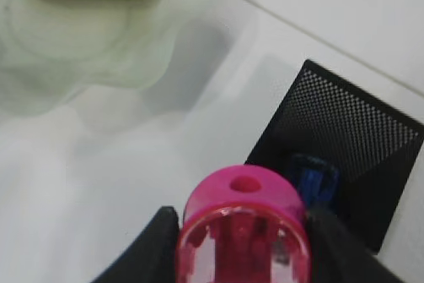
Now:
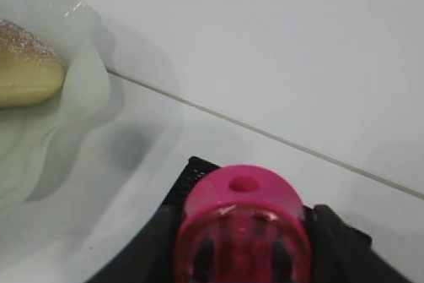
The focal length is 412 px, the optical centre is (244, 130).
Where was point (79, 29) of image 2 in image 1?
out of view
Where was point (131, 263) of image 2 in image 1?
on the gripper
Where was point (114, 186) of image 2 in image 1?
[204, 74]
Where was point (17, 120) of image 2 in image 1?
[123, 9]
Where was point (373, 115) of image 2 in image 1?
[418, 36]
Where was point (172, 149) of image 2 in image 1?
[249, 49]
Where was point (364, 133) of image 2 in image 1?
[409, 51]
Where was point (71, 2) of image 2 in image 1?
out of view
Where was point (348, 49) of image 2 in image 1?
out of view
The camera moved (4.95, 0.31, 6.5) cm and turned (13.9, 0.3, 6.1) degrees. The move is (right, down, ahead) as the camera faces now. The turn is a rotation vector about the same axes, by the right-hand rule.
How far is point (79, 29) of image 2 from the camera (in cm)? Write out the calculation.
Match in image 1: out of view, so can't triangulate
Estimated depth ≈ 28.2 cm
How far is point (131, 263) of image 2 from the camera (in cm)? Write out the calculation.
Match in image 1: it moves with the camera, so can't triangulate
Estimated depth ≈ 8.7 cm
